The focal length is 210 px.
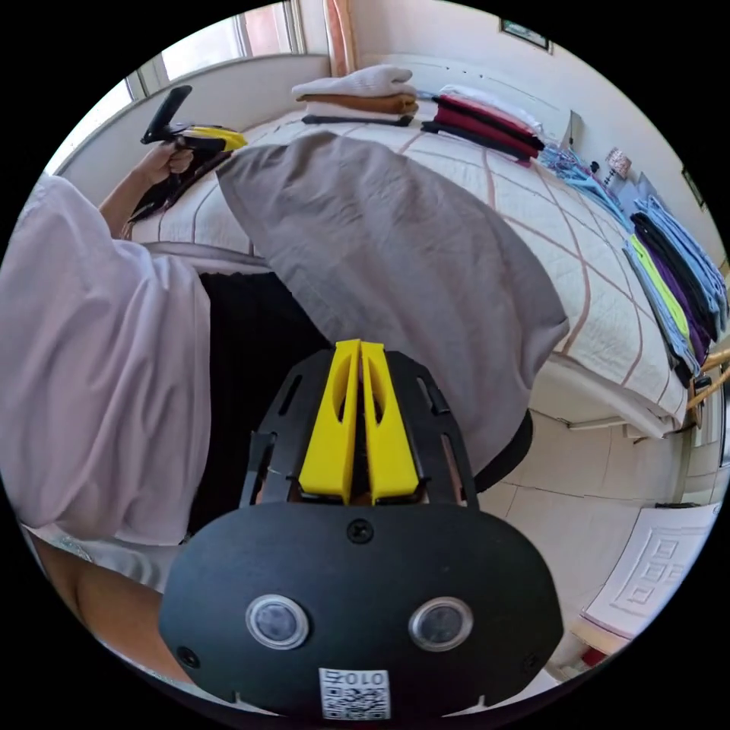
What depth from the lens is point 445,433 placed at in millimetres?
75

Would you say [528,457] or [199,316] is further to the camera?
[528,457]

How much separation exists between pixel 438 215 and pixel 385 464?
0.917 feet

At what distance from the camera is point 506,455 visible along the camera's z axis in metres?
0.185

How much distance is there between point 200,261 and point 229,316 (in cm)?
33.8

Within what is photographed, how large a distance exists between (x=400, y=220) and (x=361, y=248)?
63 millimetres

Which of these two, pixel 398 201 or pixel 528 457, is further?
pixel 528 457

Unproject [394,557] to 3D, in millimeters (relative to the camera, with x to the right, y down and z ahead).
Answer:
(7, 45, 40)

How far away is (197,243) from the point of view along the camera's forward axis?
32.1cm

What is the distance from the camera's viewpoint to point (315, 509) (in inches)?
1.92

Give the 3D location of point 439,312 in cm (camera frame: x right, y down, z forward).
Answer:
(7.2, -5.7, 19.2)

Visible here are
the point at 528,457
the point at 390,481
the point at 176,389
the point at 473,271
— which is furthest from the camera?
the point at 528,457

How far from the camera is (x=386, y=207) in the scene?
223 mm

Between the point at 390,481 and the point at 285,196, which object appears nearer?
the point at 390,481

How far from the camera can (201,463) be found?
17.5cm

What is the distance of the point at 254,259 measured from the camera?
32.7 cm

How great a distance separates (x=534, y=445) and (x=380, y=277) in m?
0.901

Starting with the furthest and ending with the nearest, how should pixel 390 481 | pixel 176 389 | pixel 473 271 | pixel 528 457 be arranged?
pixel 528 457, pixel 473 271, pixel 176 389, pixel 390 481

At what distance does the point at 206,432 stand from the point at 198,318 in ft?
0.402

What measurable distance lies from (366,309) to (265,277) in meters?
0.157

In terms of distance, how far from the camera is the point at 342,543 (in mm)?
42

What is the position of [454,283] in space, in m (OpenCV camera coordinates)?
(0.090, -0.090, 0.192)

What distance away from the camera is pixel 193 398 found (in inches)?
6.80
